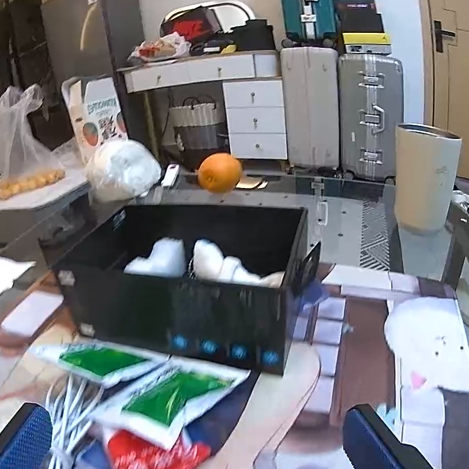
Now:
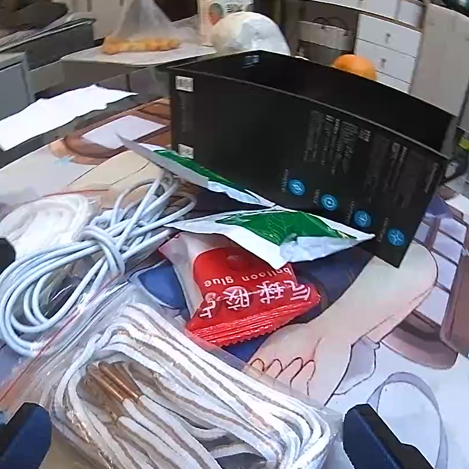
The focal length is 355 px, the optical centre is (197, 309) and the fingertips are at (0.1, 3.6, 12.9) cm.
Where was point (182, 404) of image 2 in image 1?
out of view
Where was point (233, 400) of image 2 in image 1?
out of view
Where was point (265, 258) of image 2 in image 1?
[158, 441]
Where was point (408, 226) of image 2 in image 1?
[277, 345]
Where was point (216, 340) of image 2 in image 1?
out of view
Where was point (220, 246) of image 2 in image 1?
[125, 430]
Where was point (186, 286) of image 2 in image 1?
[112, 462]
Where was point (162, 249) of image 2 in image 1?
[90, 432]
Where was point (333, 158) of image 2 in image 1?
[198, 316]
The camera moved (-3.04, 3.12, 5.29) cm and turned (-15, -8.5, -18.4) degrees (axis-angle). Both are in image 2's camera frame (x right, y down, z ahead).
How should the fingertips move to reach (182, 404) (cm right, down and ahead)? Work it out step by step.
Match in image 1: out of view, so can't triangulate
Depth by eye: about 11.2 cm
Right of the camera = (x - centre x) * depth / focal length = (182 - 197) * 11.2 / 355 = -0.5 cm
Down from the camera = (y - centre y) * depth / focal length = (404 - 309) * 11.2 / 355 = 3.0 cm
Offset = (right, down, depth) - fingertips = (-0.5, 3.0, 11.2) - (0.1, 3.6, 12.9) = (-0.6, -0.6, -1.7) cm
Between the fingers? yes
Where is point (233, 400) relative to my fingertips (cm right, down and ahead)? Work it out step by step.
Match in image 1: out of view, so can't triangulate
Depth by eye: about 11.1 cm
Right of the camera = (x - centre x) * depth / focal length = (233 - 197) * 11.1 / 355 = 1.1 cm
Down from the camera = (y - centre y) * depth / focal length = (400 - 309) * 11.1 / 355 = 2.8 cm
Offset = (right, down, depth) - fingertips = (1.1, 2.8, 11.1) - (0.1, 3.6, 12.9) = (1.0, -0.8, -1.8) cm
Between the fingers? maybe
